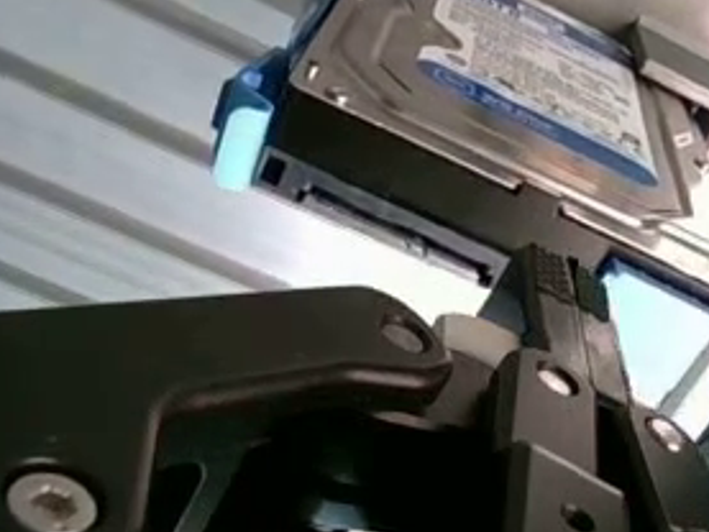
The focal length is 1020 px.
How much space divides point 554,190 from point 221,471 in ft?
0.371

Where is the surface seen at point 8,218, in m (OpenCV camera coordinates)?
(-0.124, -0.016, 0.393)

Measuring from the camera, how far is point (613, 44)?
30.6 centimetres

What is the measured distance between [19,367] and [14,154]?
31.3cm

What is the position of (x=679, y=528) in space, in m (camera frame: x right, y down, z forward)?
(0.035, 0.028, 0.104)

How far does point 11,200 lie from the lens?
389 mm

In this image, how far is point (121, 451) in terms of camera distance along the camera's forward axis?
80mm

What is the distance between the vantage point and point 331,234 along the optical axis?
1.234 feet

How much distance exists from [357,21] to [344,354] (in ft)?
0.434

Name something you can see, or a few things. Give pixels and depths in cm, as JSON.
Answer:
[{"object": "silver-grey disk", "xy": [474, 72], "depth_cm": 22.9}]

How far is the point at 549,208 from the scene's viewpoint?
0.629 feet

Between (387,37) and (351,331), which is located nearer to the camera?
(351,331)

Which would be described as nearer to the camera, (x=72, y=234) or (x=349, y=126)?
(x=349, y=126)

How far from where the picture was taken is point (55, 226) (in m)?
0.391

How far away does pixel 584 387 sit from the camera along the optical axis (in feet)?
0.404

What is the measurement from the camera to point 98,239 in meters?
0.391

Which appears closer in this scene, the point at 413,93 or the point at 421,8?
the point at 413,93

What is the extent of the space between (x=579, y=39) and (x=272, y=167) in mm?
135
